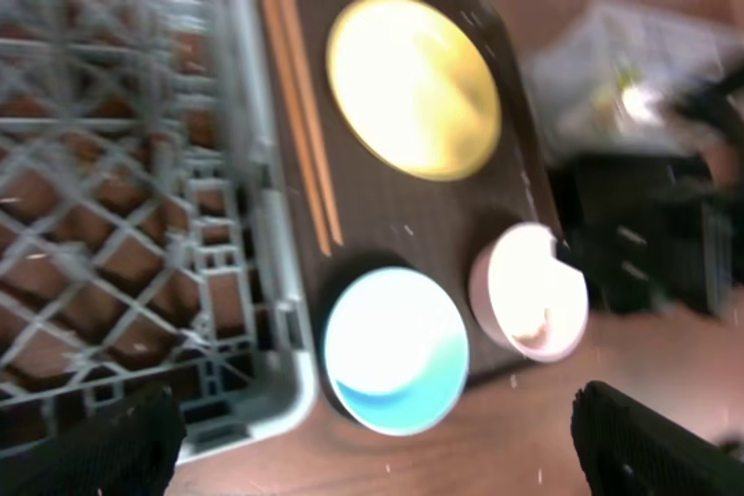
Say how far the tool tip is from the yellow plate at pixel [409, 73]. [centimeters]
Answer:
40.8 cm
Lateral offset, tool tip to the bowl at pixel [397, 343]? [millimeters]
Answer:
right by 22 mm
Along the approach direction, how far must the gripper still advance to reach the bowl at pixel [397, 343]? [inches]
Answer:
9.2 in
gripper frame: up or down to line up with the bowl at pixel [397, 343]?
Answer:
down
